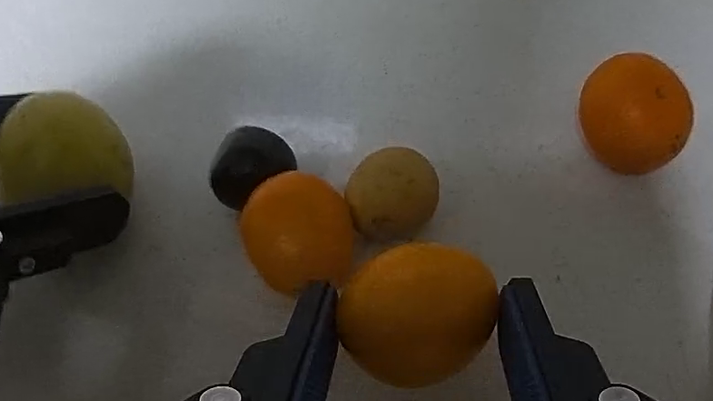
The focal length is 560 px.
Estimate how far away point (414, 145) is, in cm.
19.3
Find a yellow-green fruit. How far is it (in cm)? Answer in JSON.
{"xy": [54, 144], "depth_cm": 13.8}
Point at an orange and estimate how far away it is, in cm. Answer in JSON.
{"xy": [634, 111], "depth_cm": 16.6}
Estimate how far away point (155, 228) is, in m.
0.166
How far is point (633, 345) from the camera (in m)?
0.141
